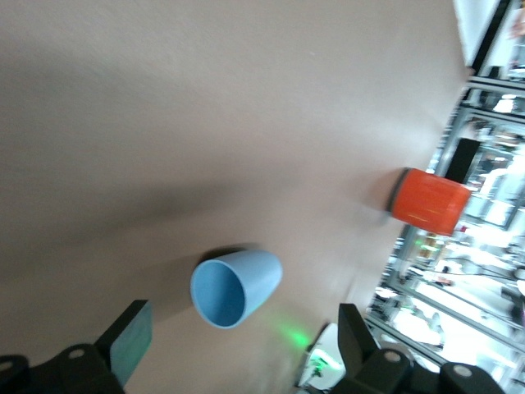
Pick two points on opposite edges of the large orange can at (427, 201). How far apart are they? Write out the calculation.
True span ≈ 16.7 cm
Edges: (419, 226), (437, 176)
Span in pixels = √((437 - 419)² + (226 - 176)²) = 53 px
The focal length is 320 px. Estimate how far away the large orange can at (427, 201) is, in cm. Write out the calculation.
Distance = focal length × true span / span in pixels = 320 × 16.7 / 53 = 100.8 cm
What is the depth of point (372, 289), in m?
1.449
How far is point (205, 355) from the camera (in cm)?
46.2
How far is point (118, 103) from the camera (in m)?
0.226
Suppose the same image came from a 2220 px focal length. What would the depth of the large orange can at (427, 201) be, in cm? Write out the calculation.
Distance = focal length × true span / span in pixels = 2220 × 16.7 / 53 = 699.5 cm
